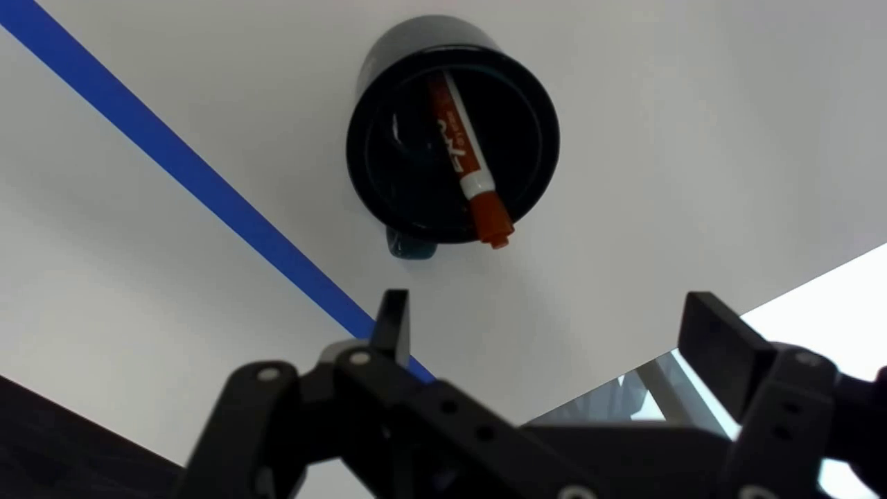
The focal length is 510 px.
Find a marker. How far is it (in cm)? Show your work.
Location: (458, 142)
Opposite edges: (432, 80), (502, 247)
Size in pixels = sqrt((502 - 432)^2 + (247 - 80)^2) = 181 px
Actual size: about 9.5 cm
Depth = focal length * actual size / size in pixels = 510 * 9.5 / 181 = 26.8 cm
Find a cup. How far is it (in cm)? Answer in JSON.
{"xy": [430, 33], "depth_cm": 24.0}
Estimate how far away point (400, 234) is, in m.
0.286
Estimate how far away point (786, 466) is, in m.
0.075
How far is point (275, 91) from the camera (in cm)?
30.1
